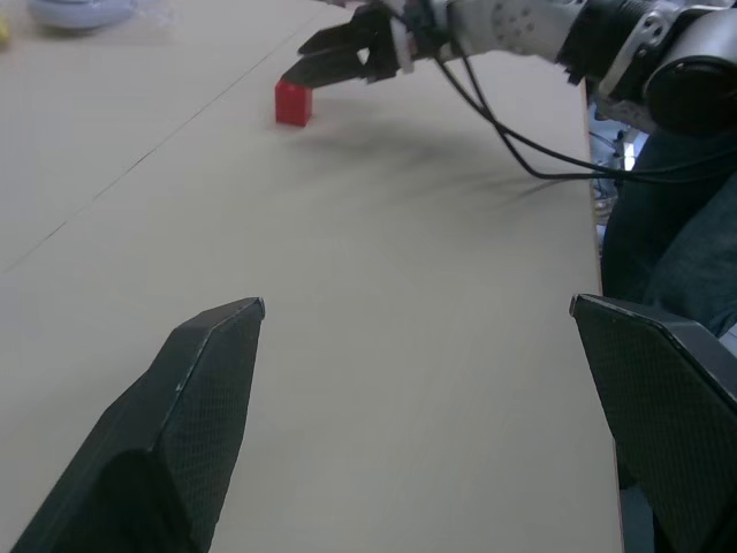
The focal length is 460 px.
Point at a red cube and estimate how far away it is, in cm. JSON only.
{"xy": [293, 97], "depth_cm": 40.7}
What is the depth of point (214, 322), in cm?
7.9
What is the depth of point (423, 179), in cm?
37.8
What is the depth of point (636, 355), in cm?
7.8
